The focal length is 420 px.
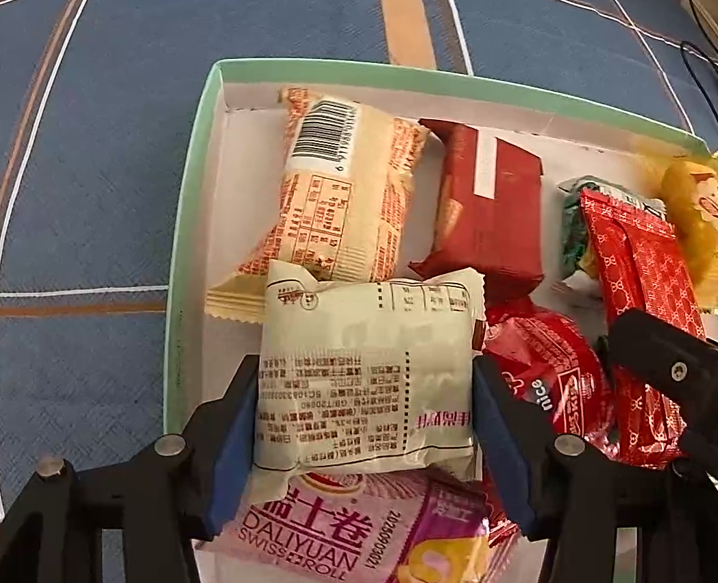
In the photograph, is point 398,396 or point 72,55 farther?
point 72,55

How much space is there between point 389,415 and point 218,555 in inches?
3.64

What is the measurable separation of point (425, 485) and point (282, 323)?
65mm

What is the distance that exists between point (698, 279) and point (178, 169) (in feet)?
0.83

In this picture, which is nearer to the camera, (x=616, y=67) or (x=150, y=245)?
(x=150, y=245)

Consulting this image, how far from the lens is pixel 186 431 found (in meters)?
0.08

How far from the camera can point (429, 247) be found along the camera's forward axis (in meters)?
0.16

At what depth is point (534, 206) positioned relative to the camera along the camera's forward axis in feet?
0.51

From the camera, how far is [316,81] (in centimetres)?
16.1

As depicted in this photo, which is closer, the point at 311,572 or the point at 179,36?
the point at 311,572

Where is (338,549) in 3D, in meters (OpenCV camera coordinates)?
(-0.006, 0.074, 0.105)

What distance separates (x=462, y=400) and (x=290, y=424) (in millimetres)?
45

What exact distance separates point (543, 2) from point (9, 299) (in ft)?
1.25

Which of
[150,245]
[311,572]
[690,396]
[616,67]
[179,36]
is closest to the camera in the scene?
[690,396]

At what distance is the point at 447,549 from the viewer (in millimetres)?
108

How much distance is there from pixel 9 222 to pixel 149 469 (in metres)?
0.16

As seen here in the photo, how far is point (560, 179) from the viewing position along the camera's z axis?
193mm

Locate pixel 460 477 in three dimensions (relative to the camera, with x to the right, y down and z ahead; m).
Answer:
(0.029, 0.054, 0.111)

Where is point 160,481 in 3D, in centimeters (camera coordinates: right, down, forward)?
(-3.7, 3.7, 6.8)

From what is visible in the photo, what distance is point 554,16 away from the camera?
0.24 meters

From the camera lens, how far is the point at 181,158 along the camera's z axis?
165 mm

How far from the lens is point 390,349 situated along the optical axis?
0.349 ft

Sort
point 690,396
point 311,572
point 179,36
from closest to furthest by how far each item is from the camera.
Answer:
1. point 690,396
2. point 311,572
3. point 179,36
